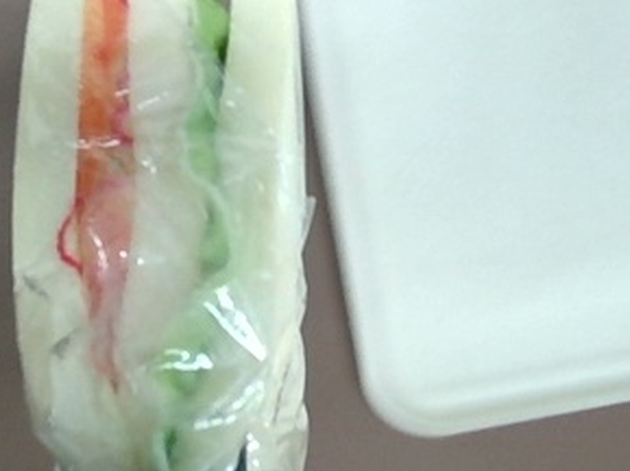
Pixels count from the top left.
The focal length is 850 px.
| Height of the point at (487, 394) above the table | 0.00 metres |
